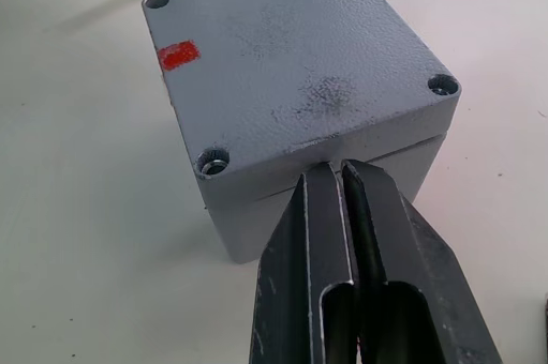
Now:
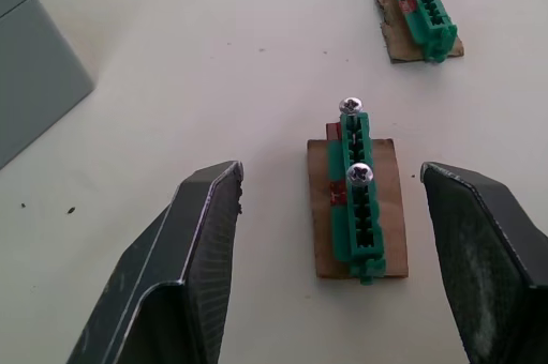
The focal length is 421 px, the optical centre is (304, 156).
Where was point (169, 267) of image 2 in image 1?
on the gripper
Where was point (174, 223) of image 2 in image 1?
on the gripper
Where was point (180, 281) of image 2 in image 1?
on the gripper
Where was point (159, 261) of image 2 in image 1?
on the gripper
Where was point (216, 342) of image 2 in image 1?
on the gripper
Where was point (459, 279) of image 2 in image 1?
on the gripper
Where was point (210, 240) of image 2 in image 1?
on the gripper
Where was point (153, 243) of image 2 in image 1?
on the gripper
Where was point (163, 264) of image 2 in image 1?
on the gripper
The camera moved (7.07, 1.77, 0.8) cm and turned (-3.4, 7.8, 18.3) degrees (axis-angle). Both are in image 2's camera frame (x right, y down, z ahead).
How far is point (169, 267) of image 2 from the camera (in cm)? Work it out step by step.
Same point in image 1: it moves with the camera, so can't triangulate
Depth by eye ≈ 6.3 cm
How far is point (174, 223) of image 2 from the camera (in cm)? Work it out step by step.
Same point in image 1: it moves with the camera, so can't triangulate
Depth by eye ≈ 7.0 cm
